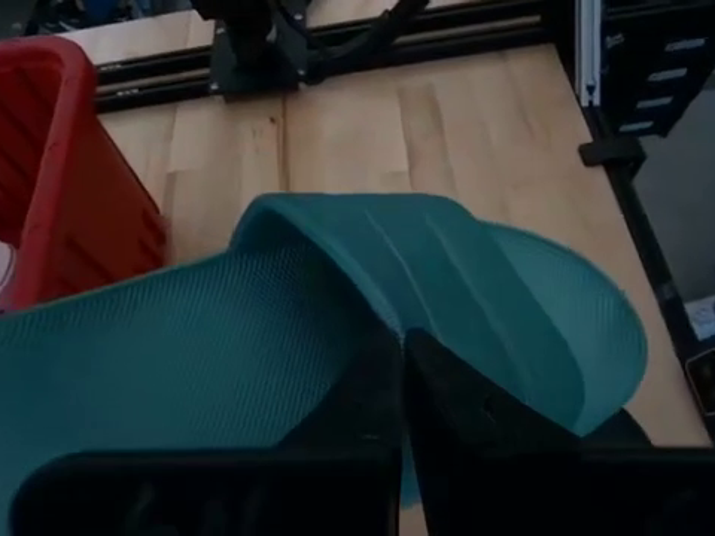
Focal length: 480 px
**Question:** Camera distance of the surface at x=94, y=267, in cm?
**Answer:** 35.5 cm

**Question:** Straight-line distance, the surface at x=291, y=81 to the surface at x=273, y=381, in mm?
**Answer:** 522 mm

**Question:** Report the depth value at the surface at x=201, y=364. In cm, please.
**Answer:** 14.9 cm

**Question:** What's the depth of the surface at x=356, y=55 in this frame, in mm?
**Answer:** 594 mm

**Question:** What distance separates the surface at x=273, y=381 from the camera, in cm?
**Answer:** 14.9 cm

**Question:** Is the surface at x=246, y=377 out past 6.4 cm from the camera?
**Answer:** Yes

